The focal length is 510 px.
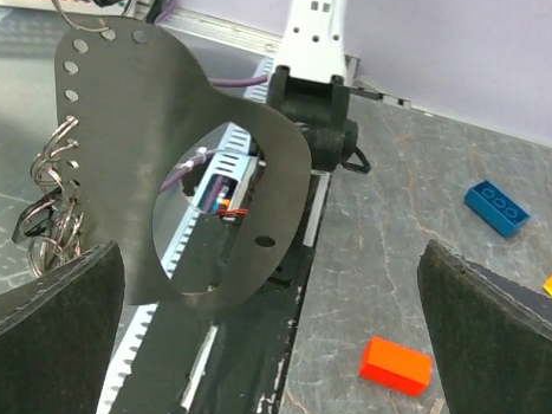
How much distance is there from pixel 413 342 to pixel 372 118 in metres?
0.31

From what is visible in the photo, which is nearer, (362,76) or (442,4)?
(442,4)

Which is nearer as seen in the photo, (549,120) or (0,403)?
(0,403)

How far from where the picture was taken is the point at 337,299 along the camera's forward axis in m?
0.46

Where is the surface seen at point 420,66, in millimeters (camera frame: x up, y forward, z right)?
(199, 718, 205)

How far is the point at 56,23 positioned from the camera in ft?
2.18

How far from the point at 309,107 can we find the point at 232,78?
272 mm

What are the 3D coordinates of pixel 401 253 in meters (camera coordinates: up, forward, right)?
(-0.046, 0.513, 0.125)

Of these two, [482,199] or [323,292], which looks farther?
[482,199]

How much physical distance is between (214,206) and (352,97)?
27.3 centimetres

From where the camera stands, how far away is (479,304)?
10.6 cm

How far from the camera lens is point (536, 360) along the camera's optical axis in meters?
0.08

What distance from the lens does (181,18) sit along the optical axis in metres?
0.73

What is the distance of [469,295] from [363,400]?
12.87 inches

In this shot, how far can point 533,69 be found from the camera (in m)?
0.68

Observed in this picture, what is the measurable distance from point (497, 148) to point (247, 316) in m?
0.41

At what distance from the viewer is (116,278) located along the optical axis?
0.465 ft

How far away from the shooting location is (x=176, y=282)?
0.44 meters

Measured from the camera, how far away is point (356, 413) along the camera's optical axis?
40.0 cm

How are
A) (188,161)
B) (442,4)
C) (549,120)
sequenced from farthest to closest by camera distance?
(549,120), (442,4), (188,161)

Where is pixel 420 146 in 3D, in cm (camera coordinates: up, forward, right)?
(7.6, 63.0, 17.9)

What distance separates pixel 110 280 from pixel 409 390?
33.8 cm

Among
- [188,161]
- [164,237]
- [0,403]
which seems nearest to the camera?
[0,403]
